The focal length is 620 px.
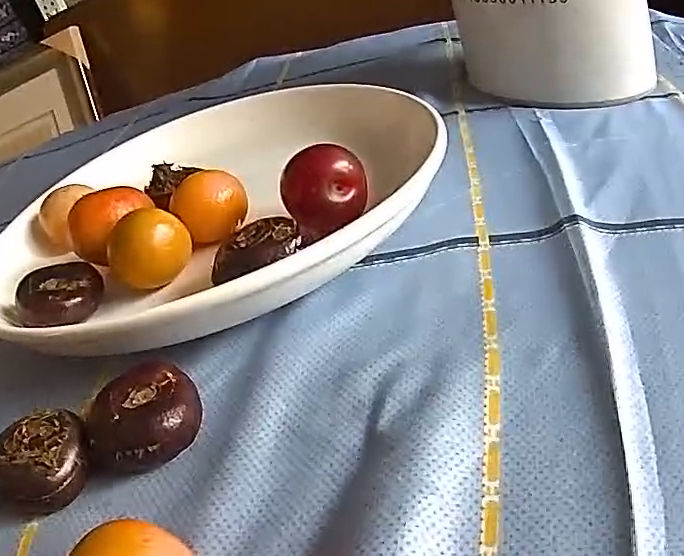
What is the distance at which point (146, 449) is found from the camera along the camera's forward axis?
18.4cm

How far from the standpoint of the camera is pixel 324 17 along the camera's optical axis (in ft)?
3.686

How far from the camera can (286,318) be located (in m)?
0.244

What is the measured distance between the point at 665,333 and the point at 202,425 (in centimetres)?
16.6

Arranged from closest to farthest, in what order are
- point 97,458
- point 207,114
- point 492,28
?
point 97,458 < point 492,28 < point 207,114

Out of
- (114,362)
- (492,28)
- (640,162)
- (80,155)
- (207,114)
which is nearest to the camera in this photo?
(114,362)

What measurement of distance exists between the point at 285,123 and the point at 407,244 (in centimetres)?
16.5

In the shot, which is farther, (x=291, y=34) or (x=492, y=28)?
(x=291, y=34)

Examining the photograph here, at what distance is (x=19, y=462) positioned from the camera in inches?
7.17

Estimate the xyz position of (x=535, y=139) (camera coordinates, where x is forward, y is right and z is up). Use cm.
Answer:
(33.9, 11.2, 8.3)

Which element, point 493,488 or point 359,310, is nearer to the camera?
point 493,488

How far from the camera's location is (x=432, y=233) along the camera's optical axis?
0.277 metres

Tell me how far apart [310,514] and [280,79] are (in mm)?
474

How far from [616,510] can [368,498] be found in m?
0.070

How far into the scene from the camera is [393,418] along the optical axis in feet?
0.618

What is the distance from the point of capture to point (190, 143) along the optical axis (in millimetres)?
410

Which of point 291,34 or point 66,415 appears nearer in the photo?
point 66,415

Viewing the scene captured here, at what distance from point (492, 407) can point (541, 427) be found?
1.7 centimetres

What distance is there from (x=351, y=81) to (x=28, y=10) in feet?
3.567

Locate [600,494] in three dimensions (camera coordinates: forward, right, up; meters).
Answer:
(0.149, 0.072, -0.054)

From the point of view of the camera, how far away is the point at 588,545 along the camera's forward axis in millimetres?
138

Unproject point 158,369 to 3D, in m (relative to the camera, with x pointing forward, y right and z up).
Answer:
(0.208, -0.064, -0.031)

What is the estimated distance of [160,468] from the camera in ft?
0.636
